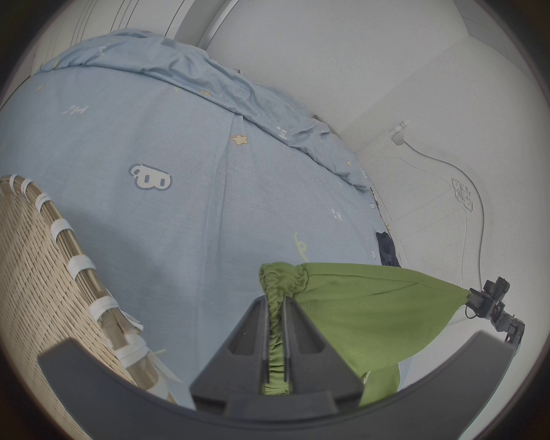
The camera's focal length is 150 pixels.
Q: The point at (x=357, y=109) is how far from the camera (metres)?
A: About 1.193 metres.
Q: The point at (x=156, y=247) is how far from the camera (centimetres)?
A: 11.5 centimetres, roughly.
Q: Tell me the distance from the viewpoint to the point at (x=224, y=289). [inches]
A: 5.4 inches, roughly.
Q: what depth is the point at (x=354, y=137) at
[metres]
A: I'd say 1.283 metres.
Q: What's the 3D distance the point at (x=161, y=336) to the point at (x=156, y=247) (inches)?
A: Roughly 3.1 inches.
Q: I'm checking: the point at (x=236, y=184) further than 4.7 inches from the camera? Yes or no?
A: Yes
